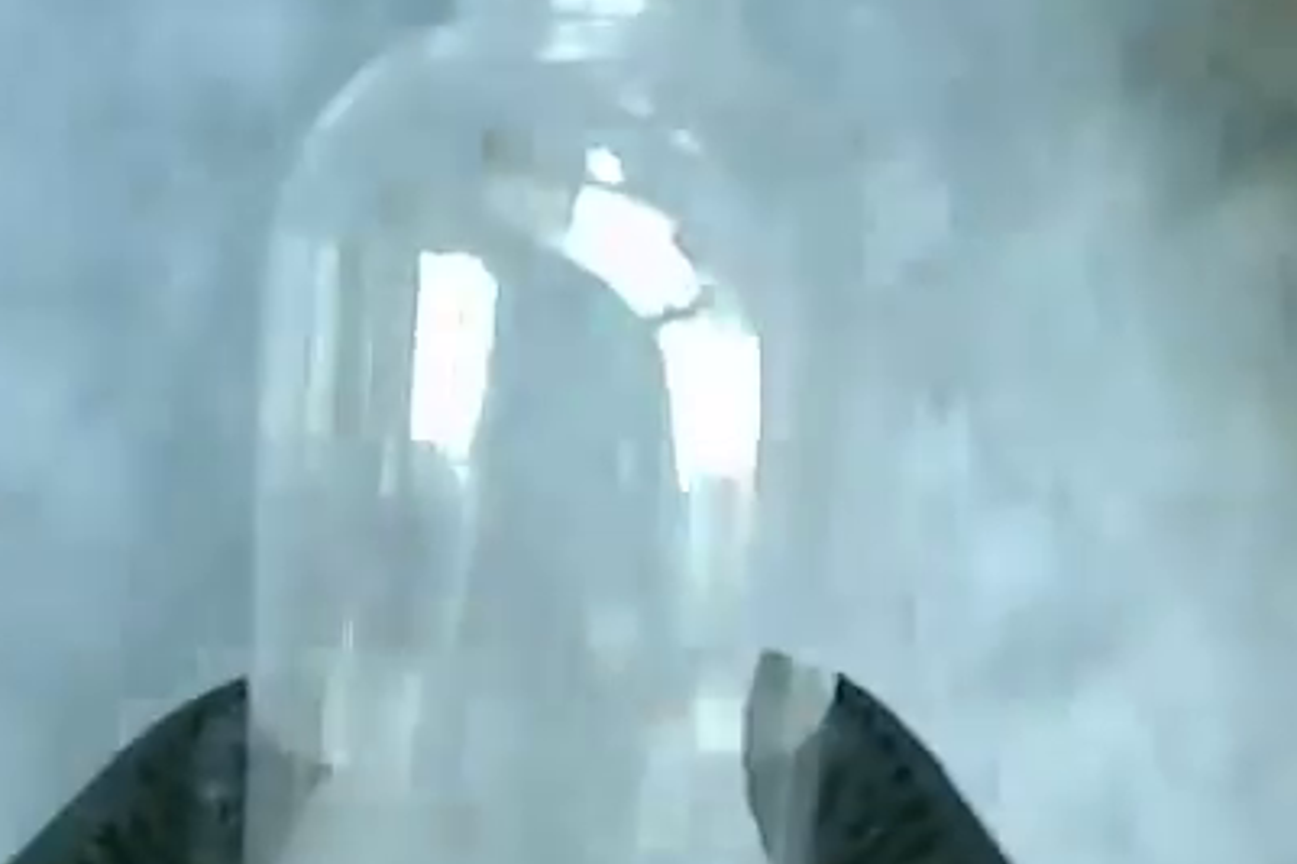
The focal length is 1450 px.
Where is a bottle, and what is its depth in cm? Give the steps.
Position in the image: (528, 762)
Opposite edges: (259, 480), (769, 511)
Apparent span = √((769 - 259)² + (511 - 480)²) = 511 px
Real span ≈ 4.4 cm
Depth = focal length · real span / apparent span = 1450 · 4.4 / 511 = 12.5 cm
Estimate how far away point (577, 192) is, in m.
0.115
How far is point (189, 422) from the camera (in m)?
0.124
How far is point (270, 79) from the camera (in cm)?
11.5
